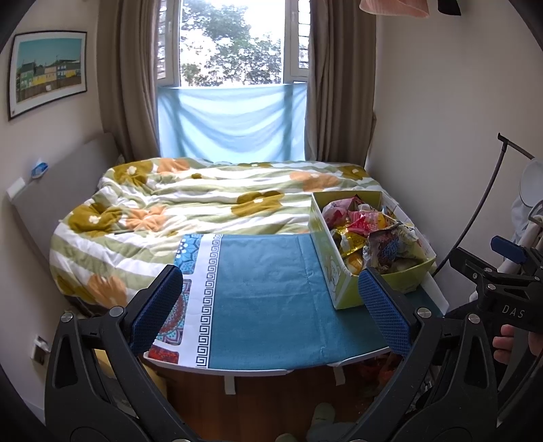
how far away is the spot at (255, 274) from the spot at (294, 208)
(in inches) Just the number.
22.2
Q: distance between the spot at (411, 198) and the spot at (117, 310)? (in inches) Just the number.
54.8
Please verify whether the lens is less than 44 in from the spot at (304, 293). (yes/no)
Yes
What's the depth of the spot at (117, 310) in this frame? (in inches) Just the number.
2.6
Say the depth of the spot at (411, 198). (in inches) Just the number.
42.9
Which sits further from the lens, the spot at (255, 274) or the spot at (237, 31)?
spot at (237, 31)
